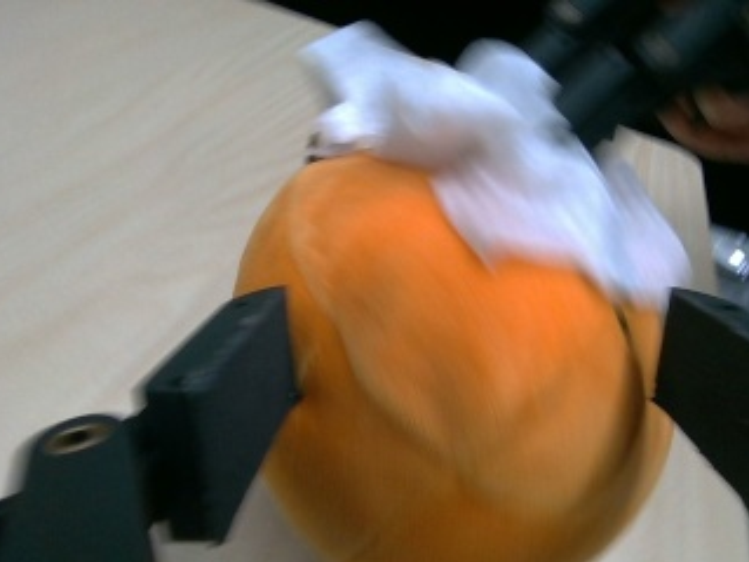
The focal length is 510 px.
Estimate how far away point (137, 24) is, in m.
0.377
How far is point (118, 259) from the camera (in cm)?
21.0
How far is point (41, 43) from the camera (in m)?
0.327
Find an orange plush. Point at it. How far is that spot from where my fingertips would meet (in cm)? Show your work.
Where the fingertips would meet: at (472, 316), depth ≈ 11.4 cm
Orange plush: at (468, 450), depth ≈ 9.6 cm
Ahead = object depth − fingertip depth = 9.6 − 11.4 = -1.8 cm
Right of the fingertips ≈ -0.2 cm
Down from the fingertips ≈ 2.4 cm
Straight-line distance = √(ahead² + right² + down²) = √((-1.8)² + (-0.2)² + 2.4²) = 3.0 cm
